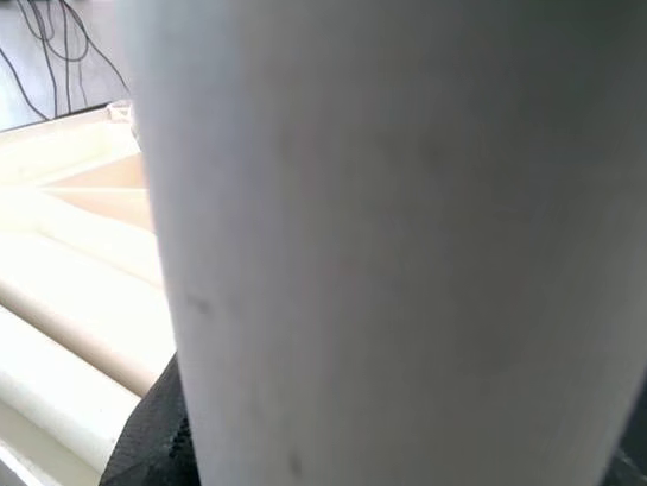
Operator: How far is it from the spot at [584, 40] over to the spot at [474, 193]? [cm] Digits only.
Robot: 1.4
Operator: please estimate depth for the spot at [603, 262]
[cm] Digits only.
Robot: 4.8
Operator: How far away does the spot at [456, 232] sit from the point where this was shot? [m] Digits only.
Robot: 0.044
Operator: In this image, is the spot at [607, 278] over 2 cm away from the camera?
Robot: Yes.
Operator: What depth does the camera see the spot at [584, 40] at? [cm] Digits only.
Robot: 3.9
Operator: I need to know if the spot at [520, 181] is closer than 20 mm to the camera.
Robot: No.
